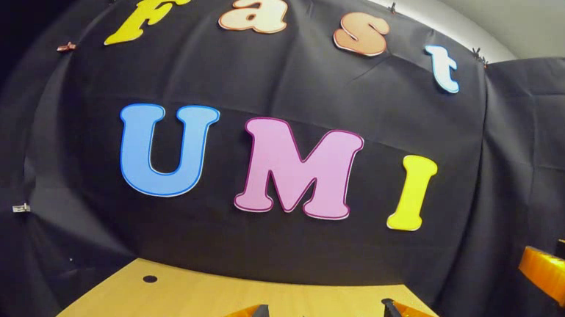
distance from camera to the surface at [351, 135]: 0.695m
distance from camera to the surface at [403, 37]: 0.727m
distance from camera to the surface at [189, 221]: 0.716m
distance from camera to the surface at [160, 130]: 0.698m
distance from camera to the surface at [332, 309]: 0.545m
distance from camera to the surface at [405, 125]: 0.702m
